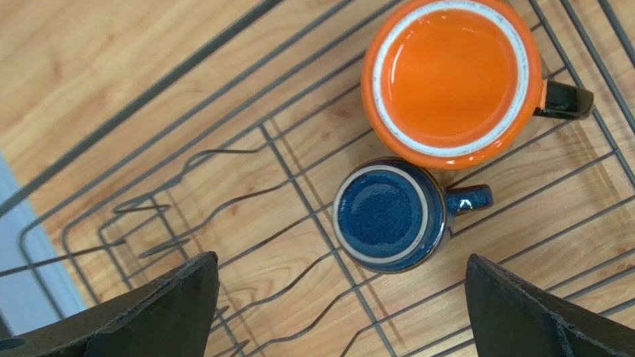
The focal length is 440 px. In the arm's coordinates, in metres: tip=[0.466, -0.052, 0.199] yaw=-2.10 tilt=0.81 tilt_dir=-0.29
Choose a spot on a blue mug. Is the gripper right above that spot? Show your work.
Blue mug: at (395, 210)
Where the gripper would land: (378, 233)
Offset right in the picture ≈ 0.008 m
Offset up in the picture ≈ 0.012 m
Picture right, in the arm's axes = (cos(yaw), sin(yaw)) = (cos(-2.10), sin(-2.10)) = (-0.505, -0.863)
Picture up, in the arm's axes = (-sin(yaw), cos(yaw)) = (0.863, -0.505)
Move = offset right × picture right + offset up × picture up = 0.008 × (-0.505, -0.863) + 0.012 × (0.863, -0.505) = (0.006, -0.013) m
Goal = tip + move = (0.466, -0.052) + (0.006, -0.013) = (0.472, -0.065) m
Distance to move = √(0.006² + (-0.013)²) = 0.014 m
Lined up (within 0.02 m)? 0.014 < 0.02, so yes
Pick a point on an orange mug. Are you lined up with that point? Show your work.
Orange mug: at (455, 88)
Where the gripper would land: (378, 233)
Offset right in the picture ≈ 0.037 m
Offset up in the picture ≈ 0.070 m
Picture right, in the arm's axes = (cos(yaw), sin(yaw)) = (cos(-2.10), sin(-2.10)) = (-0.505, -0.863)
Picture up, in the arm's axes = (-sin(yaw), cos(yaw)) = (0.863, -0.505)
Move = offset right × picture right + offset up × picture up = 0.037 × (-0.505, -0.863) + 0.070 × (0.863, -0.505) = (0.042, -0.067) m
Goal = tip + move = (0.466, -0.052) + (0.042, -0.067) = (0.508, -0.119) m
Distance to move = √(0.042² + (-0.067)²) = 0.079 m
Lined up (within 0.02 m)? 0.079 ≥ 0.02, so no
